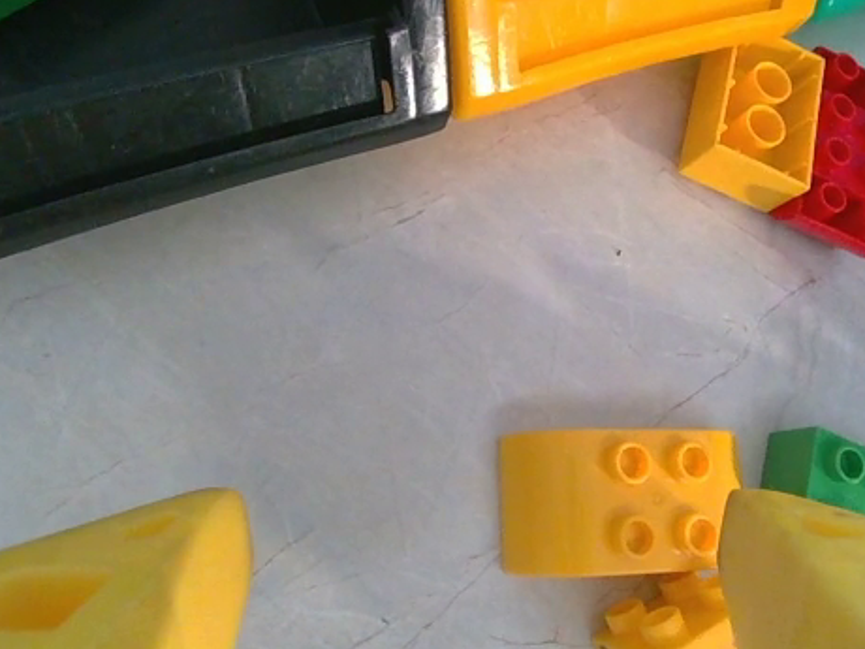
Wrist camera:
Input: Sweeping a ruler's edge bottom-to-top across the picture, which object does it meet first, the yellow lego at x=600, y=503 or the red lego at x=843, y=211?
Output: the yellow lego
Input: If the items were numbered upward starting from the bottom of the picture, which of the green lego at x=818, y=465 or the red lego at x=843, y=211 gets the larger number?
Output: the red lego
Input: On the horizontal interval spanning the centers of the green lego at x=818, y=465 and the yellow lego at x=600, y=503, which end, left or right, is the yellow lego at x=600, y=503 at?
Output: left
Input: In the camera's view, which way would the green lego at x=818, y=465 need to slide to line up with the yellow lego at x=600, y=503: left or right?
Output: left
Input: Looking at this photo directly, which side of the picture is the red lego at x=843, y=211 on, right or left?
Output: right
